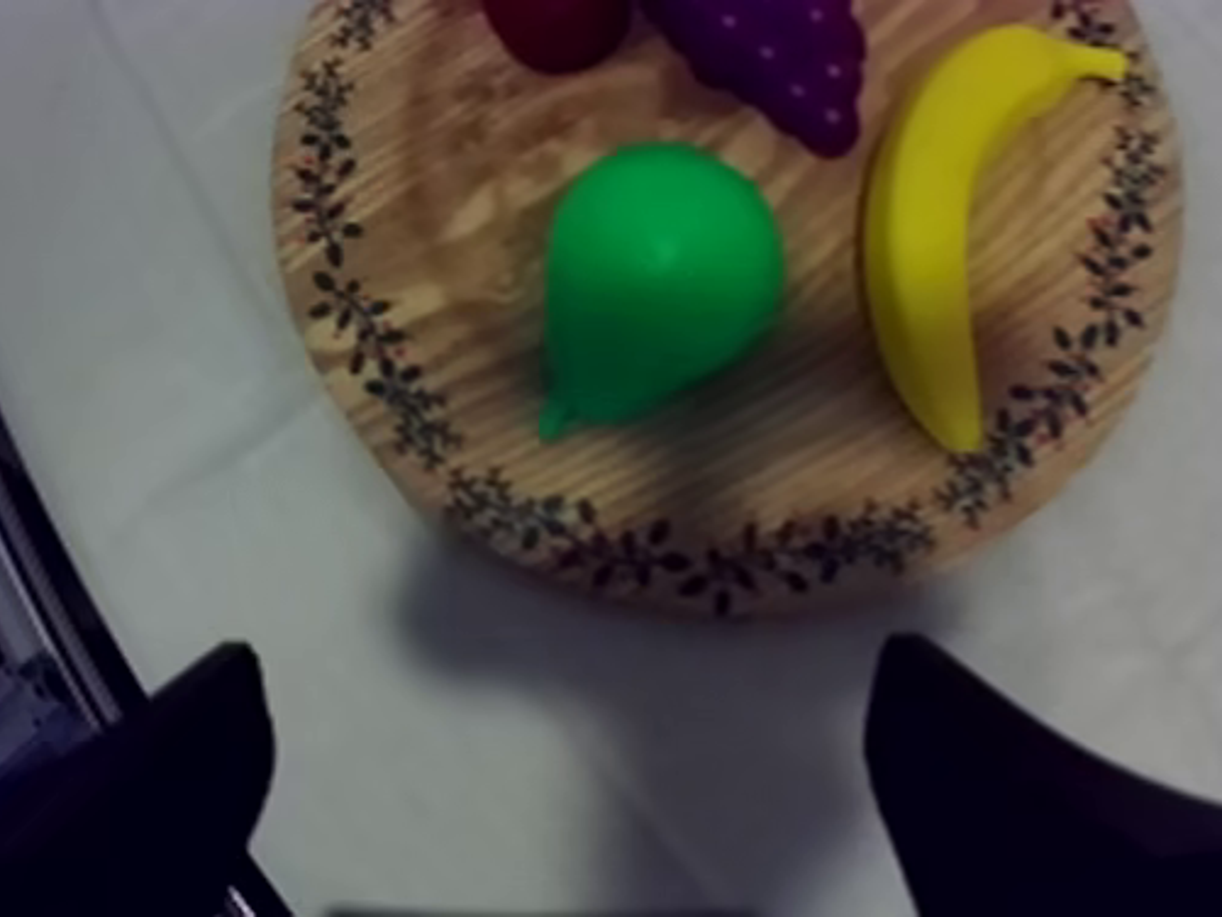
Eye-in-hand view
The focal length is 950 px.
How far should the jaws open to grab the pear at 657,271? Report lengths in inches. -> 2.4 in
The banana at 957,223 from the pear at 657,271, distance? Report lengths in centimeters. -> 8.7 cm
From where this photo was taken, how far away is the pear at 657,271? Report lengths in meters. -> 0.234 m
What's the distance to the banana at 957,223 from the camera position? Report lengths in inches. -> 9.6 in
